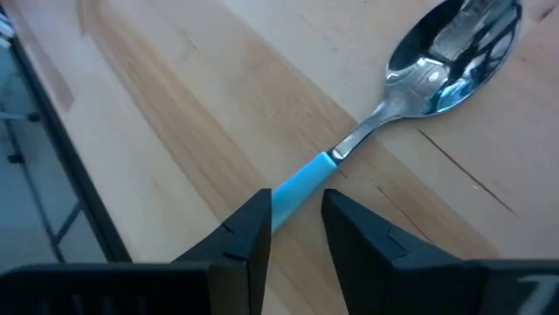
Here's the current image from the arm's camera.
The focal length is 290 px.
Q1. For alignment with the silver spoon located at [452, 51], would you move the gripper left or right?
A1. right

